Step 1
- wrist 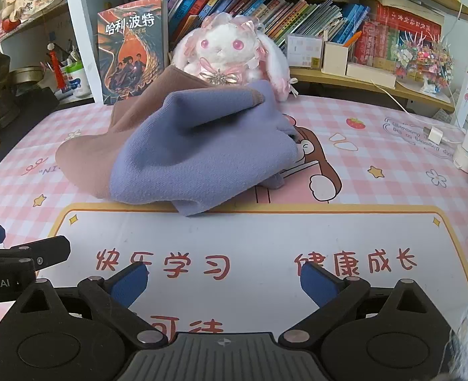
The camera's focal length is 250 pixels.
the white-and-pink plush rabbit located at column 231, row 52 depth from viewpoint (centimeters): 38.5
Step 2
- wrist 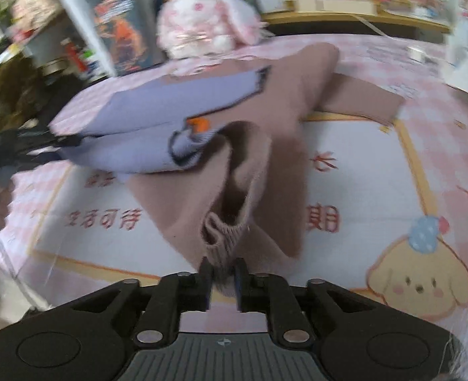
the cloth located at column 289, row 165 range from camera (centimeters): 22.3
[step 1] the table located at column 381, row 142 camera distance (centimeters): 36.0
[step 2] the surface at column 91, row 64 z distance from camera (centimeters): 66.2
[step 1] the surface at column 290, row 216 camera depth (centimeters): 25.4
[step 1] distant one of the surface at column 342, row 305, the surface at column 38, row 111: surface at column 38, row 111
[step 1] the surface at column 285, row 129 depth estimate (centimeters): 31.4
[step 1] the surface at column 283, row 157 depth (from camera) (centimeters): 25.4
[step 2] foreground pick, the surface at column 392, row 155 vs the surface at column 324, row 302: surface at column 324, row 302
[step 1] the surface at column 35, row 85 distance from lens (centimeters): 53.8
